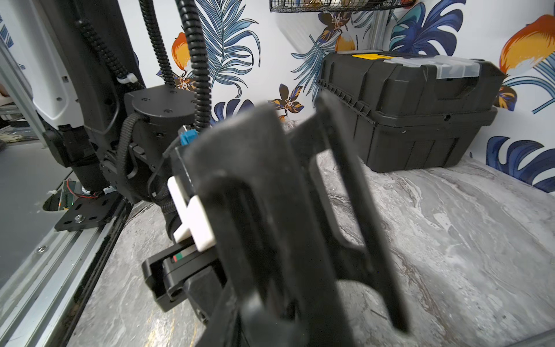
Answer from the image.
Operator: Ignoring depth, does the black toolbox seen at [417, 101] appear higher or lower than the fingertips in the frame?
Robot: higher
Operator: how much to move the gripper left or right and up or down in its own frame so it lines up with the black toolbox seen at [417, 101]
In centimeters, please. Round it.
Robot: right by 24; up by 4
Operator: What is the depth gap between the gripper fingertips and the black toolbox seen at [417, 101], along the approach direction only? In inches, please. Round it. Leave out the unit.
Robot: 11
